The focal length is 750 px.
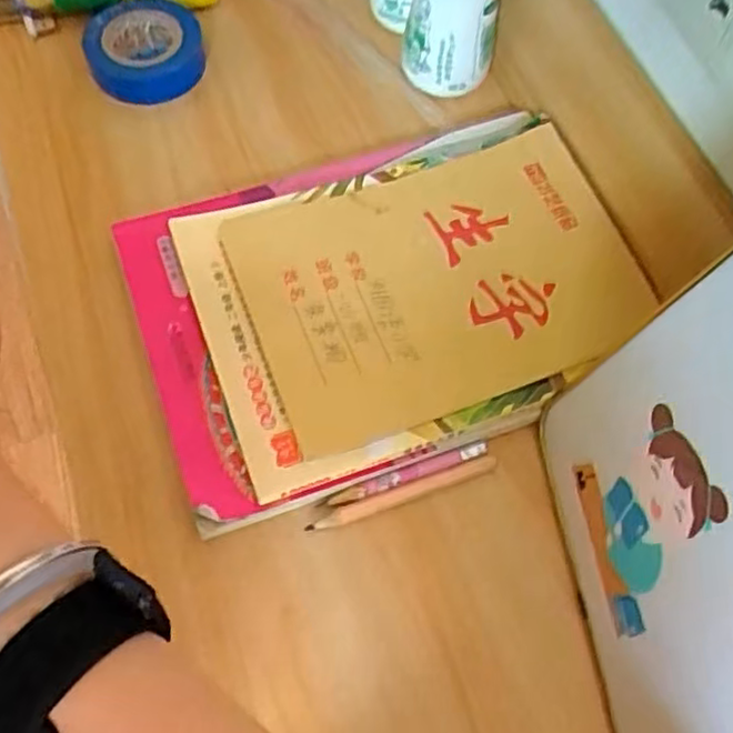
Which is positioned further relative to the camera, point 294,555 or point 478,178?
point 478,178

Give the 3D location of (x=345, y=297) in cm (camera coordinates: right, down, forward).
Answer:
(-1.0, -3.3, 36.2)

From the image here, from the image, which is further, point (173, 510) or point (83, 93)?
point (83, 93)

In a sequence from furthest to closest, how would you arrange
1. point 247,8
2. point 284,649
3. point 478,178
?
point 247,8 → point 478,178 → point 284,649

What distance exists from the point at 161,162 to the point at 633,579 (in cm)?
32.3

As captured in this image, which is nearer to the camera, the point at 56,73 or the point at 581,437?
the point at 581,437

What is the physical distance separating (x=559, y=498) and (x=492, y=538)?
1.37 inches

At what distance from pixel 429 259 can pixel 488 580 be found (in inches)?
6.09

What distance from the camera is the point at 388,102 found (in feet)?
1.48

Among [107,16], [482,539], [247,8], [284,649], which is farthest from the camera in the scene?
[247,8]

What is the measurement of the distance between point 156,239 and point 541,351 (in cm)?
19.9

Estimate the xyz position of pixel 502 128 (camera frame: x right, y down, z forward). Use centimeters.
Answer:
(7.6, -13.3, 42.1)

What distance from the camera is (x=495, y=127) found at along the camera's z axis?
1.400 feet

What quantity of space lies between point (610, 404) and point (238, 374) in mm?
163

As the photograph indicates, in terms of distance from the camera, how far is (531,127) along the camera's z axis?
41.2cm

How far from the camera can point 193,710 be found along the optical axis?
0.20m

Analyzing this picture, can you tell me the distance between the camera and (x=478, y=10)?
402mm

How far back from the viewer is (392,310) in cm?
35.7

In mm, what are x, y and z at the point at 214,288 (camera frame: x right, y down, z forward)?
(-73, -38, 361)

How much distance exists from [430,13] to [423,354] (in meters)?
0.20

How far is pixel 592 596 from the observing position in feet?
1.02

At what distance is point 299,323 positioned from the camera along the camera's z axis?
0.35 meters

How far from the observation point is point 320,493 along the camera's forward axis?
13.04 inches
